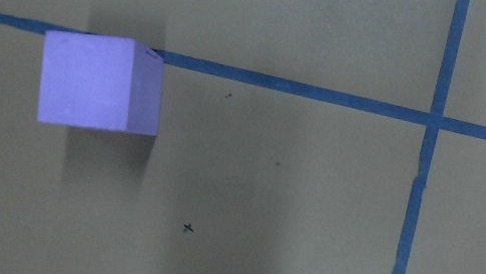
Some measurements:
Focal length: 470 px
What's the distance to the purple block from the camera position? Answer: ~0.302 metres
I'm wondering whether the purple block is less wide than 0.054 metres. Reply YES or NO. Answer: NO
